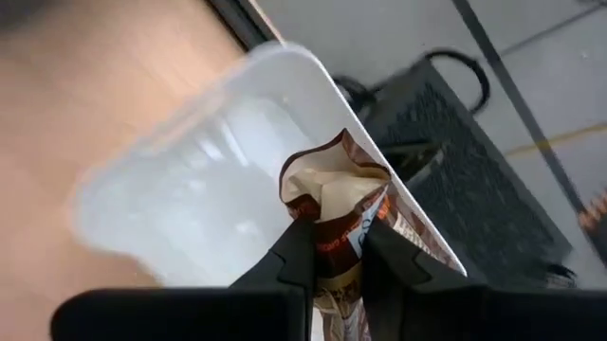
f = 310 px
What's the camera depth reading for the orange-brown spice packet at (x=331, y=189)? Answer in centimetres.
Answer: 9.1
what depth is pixel (x=22, y=151) at
Answer in centimetres.
Answer: 18.7
From this vantage point, how far off is pixel (x=582, y=14)? Answer in centimetres.
Answer: 151.0
At what distance from the camera does pixel (x=423, y=102) appear? Answer in centimetres.
Answer: 59.3
How far back from the lens is pixel (x=141, y=242)? Answer in centimetres.
Answer: 20.7
Give the depth of pixel (x=122, y=89) relative to the camera. Answer in centimetres.
Answer: 20.2
Does pixel (x=128, y=33) lie beyond 31 cm of the camera? Reply YES or NO.
Answer: NO
